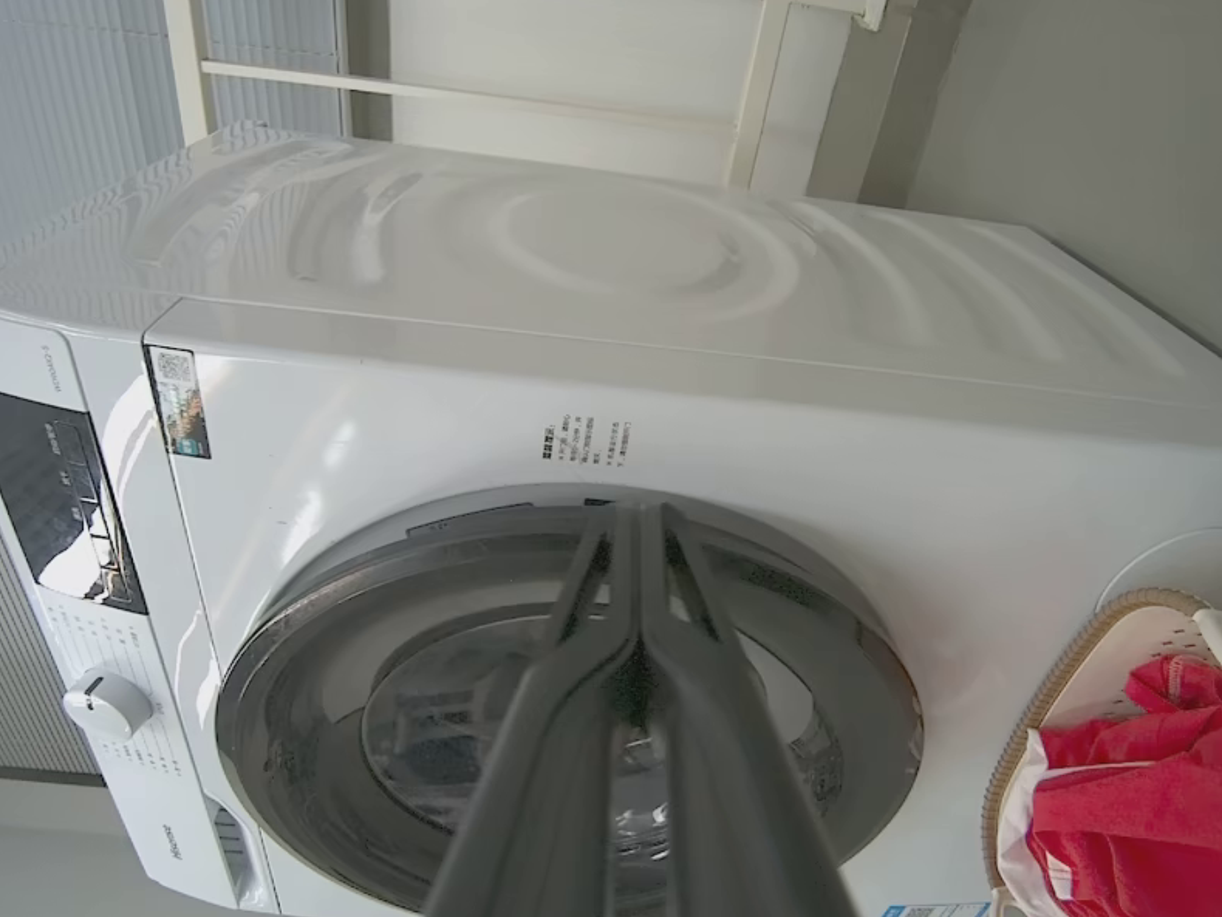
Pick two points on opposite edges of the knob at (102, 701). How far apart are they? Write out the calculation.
True span ~ 5.4 cm
Endpoints: (79, 678), (132, 732)
Apparent span = sqrt((132 - 79)**2 + (732 - 678)**2) = 76 px
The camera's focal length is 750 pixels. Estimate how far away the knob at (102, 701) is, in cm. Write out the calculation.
Depth = focal length * true span / apparent span = 750 * 5.4 / 76 = 53.3 cm
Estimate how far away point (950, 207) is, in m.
0.997
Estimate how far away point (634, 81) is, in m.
1.252
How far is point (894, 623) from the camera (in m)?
0.494
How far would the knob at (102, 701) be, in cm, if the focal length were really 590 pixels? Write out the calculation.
Depth = focal length * true span / apparent span = 590 * 5.4 / 76 = 41.9 cm
